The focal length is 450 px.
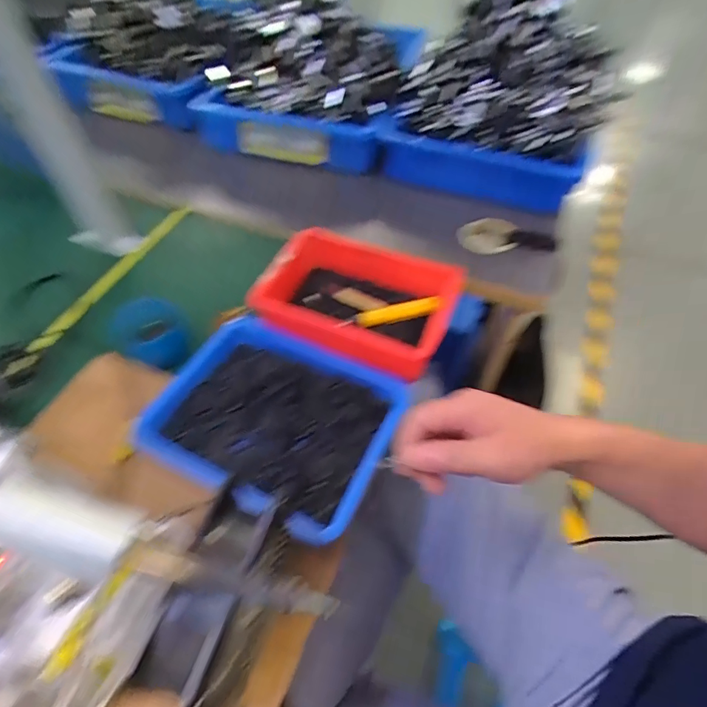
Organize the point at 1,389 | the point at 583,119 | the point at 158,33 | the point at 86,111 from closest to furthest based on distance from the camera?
the point at 1,389 < the point at 583,119 < the point at 158,33 < the point at 86,111

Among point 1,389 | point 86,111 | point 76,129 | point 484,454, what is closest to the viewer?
point 484,454

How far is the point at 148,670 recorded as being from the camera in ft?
0.85

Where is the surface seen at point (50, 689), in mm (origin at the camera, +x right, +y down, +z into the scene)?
(-183, 203, 270)

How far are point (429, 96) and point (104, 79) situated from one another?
0.59m

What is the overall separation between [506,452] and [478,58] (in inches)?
21.52

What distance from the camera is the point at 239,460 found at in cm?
40.7

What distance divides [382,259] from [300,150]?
326 mm

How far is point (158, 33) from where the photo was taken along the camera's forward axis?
72.3cm

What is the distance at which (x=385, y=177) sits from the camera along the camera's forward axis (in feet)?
2.23

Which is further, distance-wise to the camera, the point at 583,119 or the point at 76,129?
the point at 583,119

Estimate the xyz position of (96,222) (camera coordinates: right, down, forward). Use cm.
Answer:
(-32.9, -16.8, 57.1)

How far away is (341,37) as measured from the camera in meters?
0.64

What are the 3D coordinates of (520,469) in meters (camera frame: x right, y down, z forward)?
(0.121, 0.084, 0.322)

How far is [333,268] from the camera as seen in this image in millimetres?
534

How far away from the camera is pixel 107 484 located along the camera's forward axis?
1.317ft

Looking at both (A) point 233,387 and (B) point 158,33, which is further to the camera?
(B) point 158,33

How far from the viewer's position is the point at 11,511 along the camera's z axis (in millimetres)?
204

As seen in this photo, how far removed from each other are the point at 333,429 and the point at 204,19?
30.24 inches

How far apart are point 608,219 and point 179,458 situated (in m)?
1.99

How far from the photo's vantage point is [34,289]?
1.858 feet

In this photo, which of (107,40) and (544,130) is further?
(107,40)

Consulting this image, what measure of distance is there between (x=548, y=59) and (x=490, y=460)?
48.8cm
